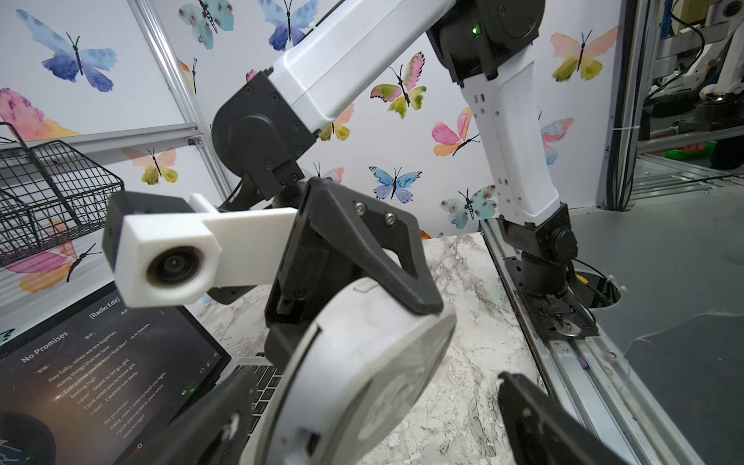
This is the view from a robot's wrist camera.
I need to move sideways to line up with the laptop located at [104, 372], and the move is 0.333m left.
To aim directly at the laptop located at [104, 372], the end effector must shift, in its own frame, down.
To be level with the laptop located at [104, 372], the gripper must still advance 0.153m.
